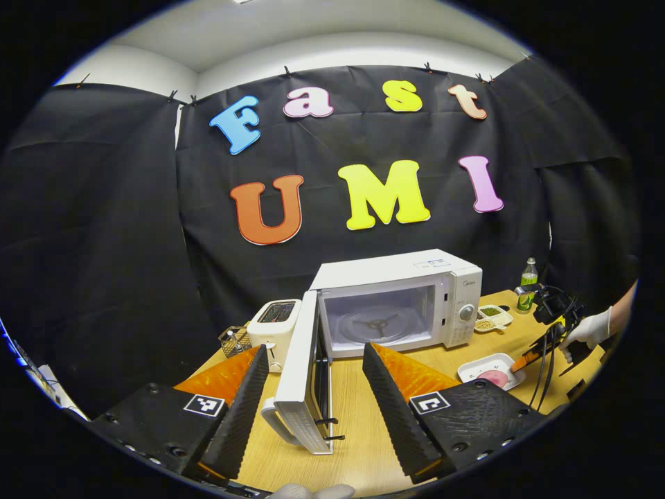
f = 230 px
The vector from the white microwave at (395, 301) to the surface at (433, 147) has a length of 29.5 in.
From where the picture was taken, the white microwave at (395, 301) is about 25.3 in away.
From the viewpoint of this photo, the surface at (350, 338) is 21.9 in away.
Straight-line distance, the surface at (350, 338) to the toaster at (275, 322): 8.4 in.
